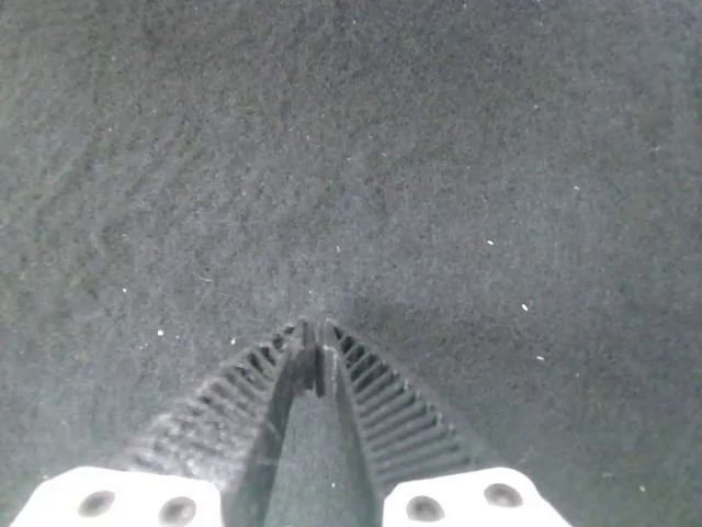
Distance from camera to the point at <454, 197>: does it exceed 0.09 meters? Yes
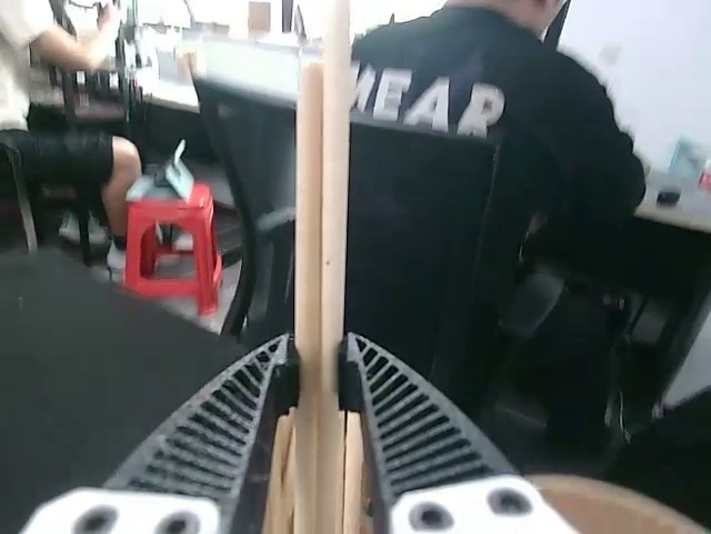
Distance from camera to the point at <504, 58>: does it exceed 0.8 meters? No
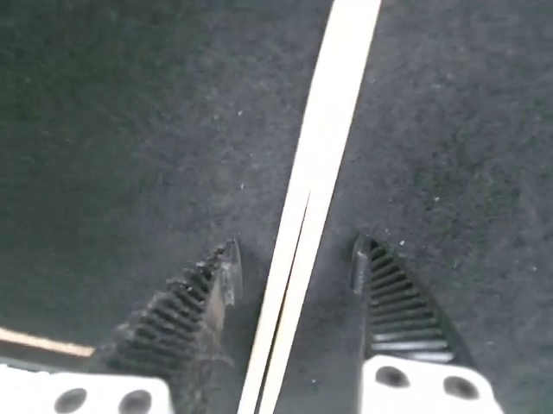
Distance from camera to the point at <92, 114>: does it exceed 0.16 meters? No
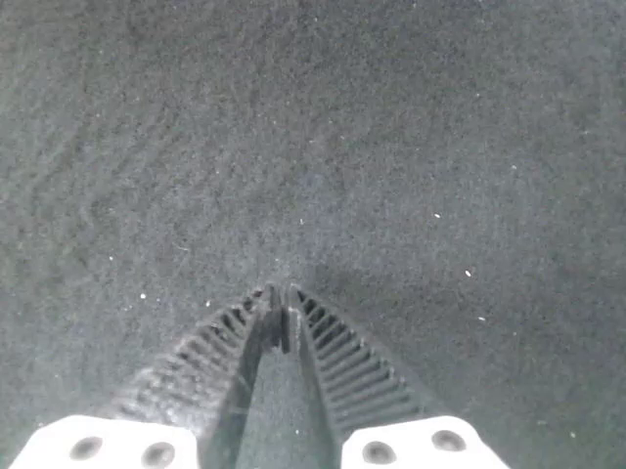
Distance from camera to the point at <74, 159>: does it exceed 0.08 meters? Yes
